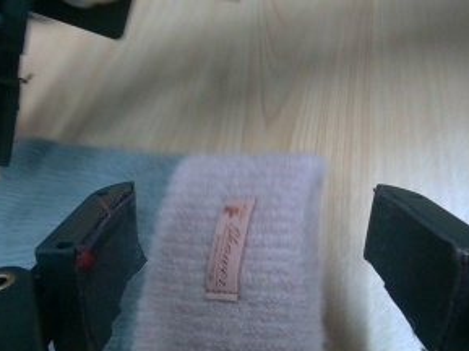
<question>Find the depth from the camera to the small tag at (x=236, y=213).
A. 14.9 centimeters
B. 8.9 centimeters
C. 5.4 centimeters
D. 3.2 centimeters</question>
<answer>A</answer>
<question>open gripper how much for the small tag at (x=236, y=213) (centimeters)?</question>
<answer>1.2 centimeters.</answer>
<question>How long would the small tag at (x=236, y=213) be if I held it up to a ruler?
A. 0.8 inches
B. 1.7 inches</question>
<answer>B</answer>
